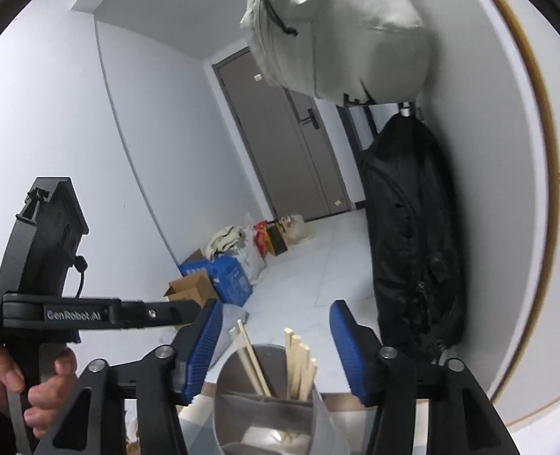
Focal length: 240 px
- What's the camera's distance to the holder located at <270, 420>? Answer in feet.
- 0.6 ft, roughly.
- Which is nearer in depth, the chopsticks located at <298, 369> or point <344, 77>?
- Going with the chopsticks located at <298, 369>.
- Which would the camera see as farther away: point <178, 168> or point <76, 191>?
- point <178, 168>
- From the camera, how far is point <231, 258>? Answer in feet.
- Close to 4.8 ft.
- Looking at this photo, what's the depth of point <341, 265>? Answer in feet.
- Looks like 4.8 ft.
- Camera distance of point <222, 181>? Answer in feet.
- Its depth is about 6.8 ft.
